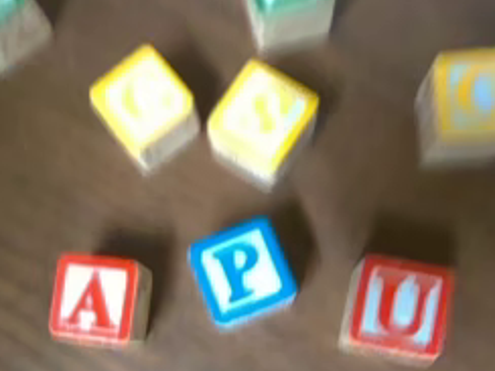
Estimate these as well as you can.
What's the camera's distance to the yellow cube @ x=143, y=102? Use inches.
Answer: Around 9.5 in
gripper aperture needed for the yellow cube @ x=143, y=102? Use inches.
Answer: Around 1.2 in
